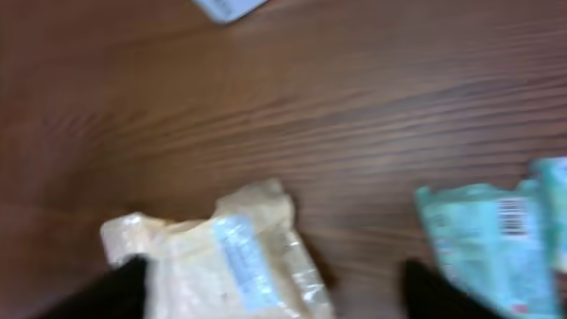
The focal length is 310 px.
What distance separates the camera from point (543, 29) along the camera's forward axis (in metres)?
0.230

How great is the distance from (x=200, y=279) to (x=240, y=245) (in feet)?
0.170

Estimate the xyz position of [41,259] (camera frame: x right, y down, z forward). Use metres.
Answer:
(-0.320, 0.132, 0.400)

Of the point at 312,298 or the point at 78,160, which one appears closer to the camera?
the point at 312,298

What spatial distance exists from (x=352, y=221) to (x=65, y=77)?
0.422 meters

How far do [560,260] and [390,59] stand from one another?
0.617 ft

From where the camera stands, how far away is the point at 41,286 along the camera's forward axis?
39.5 cm

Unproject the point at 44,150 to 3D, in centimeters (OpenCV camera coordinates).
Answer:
(-32.8, -1.3, 41.6)

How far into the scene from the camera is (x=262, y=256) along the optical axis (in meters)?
0.242

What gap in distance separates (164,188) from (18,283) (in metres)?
0.275

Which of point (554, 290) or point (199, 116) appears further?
point (199, 116)

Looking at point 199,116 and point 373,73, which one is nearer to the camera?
point 373,73

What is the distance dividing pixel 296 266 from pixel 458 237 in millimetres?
123

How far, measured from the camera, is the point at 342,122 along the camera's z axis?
0.908ft

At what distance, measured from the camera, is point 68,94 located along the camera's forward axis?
41.0cm

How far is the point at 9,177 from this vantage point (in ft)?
1.435

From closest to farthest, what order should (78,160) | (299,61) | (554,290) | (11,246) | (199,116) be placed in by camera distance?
(554,290)
(299,61)
(199,116)
(78,160)
(11,246)

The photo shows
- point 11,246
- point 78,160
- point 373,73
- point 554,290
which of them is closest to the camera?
point 554,290

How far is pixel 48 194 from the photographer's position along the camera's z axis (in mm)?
405

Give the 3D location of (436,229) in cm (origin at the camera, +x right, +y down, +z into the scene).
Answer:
(11.1, 5.1, 22.2)

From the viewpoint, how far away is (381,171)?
261 mm

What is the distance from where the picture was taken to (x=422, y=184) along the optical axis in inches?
9.82

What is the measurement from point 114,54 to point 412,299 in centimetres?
42.8
